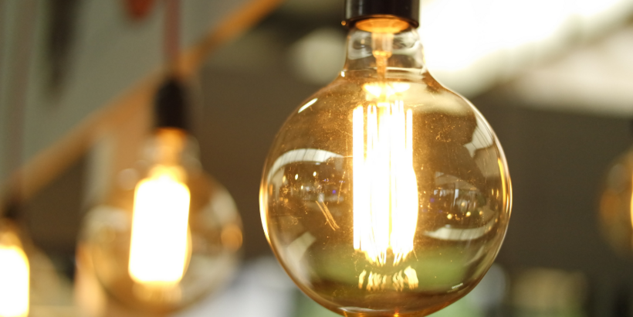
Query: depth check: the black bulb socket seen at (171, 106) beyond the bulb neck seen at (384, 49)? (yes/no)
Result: yes
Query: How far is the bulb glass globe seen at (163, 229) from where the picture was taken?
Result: Estimated at 34.9 in.
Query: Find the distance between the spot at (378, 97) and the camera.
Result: Around 19.3 in.
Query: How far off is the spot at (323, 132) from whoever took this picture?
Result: 19.1 in or so.
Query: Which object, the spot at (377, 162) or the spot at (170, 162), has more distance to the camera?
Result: That would be the spot at (170, 162).
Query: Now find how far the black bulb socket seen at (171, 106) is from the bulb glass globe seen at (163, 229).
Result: Roughly 3.9 in.
